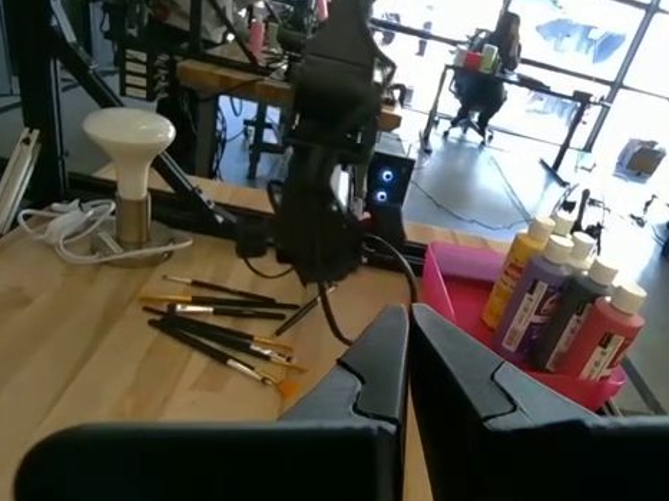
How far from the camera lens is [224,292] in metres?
0.582

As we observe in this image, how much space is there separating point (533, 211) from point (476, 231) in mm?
790

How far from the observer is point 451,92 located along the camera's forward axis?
14.306 ft

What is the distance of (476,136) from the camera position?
15.544 feet

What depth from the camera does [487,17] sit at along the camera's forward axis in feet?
12.969

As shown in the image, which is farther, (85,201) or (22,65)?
(85,201)

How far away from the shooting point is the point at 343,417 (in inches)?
2.34

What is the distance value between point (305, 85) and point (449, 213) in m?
2.728

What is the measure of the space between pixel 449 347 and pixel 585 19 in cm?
486.0

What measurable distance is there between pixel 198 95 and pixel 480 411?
1.703m

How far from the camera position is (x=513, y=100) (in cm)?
436.8

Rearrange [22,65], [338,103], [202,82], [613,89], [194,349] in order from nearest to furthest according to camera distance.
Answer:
[338,103] → [194,349] → [22,65] → [202,82] → [613,89]

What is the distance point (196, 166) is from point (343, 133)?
1396 mm

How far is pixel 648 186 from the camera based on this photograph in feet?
13.445

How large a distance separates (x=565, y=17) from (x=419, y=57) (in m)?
1.331

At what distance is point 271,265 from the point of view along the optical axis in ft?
2.144

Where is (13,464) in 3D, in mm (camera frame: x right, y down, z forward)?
(-236, 159, 364)

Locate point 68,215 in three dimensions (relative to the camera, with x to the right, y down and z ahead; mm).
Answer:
(-332, -44, 610)

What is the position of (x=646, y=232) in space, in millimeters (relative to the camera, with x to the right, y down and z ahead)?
(2529, -145, 3551)

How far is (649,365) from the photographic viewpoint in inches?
79.66

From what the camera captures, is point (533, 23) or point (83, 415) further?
point (533, 23)

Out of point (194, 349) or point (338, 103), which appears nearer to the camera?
point (338, 103)

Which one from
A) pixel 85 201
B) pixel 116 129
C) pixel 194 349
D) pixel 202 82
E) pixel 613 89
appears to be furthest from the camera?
pixel 613 89
